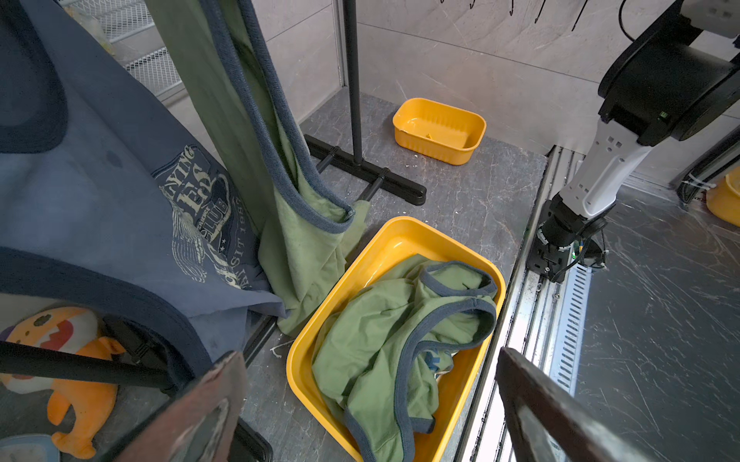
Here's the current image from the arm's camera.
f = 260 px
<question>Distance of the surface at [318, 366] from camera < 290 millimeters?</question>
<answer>nope</answer>
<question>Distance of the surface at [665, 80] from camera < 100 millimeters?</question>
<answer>nope</answer>
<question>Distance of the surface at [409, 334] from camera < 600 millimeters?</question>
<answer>yep</answer>
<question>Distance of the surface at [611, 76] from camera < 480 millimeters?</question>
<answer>yep</answer>
